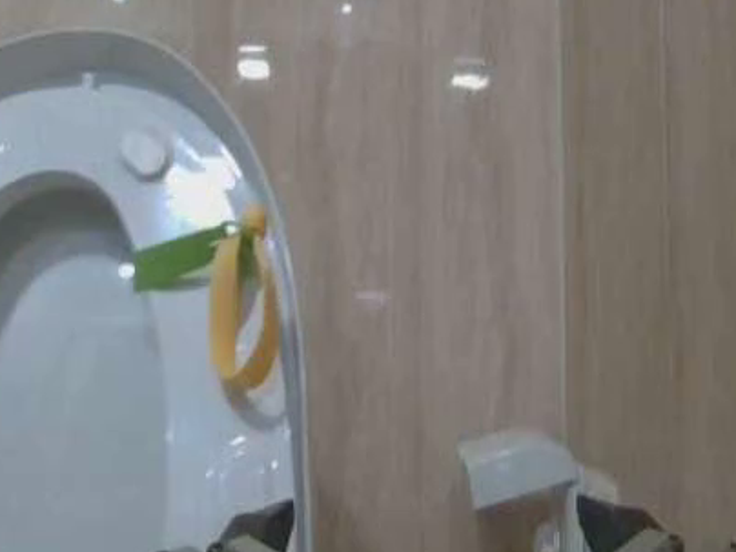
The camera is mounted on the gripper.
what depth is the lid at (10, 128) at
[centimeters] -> 45.4 cm
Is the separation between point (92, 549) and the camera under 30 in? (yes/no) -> Yes
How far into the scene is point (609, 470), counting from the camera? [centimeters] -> 57.6 cm
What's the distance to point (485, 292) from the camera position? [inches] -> 26.1 in
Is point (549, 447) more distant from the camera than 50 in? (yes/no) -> No
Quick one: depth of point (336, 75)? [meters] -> 0.714 m
